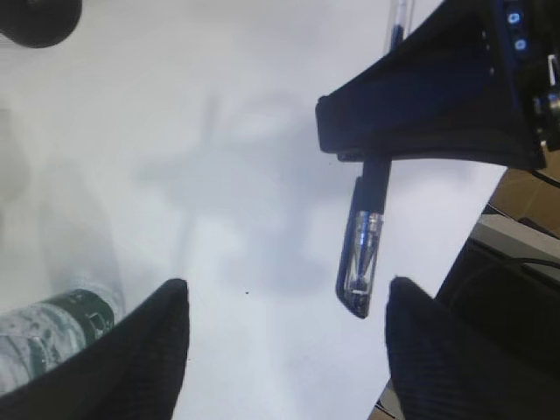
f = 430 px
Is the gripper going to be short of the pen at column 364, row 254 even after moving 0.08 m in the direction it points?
no
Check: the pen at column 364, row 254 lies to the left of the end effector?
no
